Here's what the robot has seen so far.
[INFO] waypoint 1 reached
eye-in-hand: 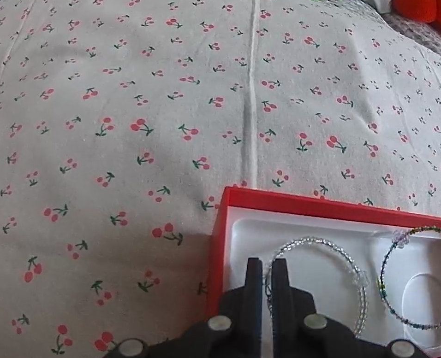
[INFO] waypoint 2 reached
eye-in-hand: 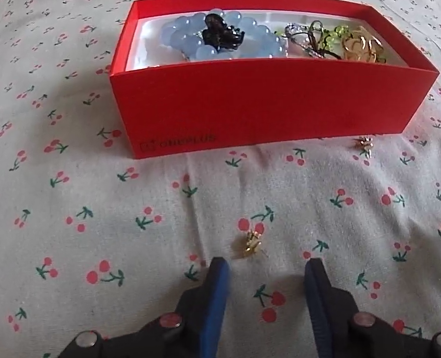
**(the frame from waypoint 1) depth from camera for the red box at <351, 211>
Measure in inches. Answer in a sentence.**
I'd estimate 5.5 in.

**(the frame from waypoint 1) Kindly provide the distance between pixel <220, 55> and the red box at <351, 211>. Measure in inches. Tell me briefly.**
Close to 8.1 in.

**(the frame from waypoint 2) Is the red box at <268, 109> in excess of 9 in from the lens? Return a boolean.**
false

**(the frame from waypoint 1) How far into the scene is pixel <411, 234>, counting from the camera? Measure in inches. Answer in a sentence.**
It's about 5.8 in away.

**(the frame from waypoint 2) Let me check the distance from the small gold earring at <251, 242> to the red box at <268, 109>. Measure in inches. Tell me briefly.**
approx 2.6 in

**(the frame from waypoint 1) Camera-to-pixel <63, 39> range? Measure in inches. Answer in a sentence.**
The depth is 9.9 in.

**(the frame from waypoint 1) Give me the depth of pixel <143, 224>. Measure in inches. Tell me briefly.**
Estimated at 6.6 in.

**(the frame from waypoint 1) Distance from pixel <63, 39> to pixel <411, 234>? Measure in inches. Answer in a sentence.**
I'd say 14.5 in.

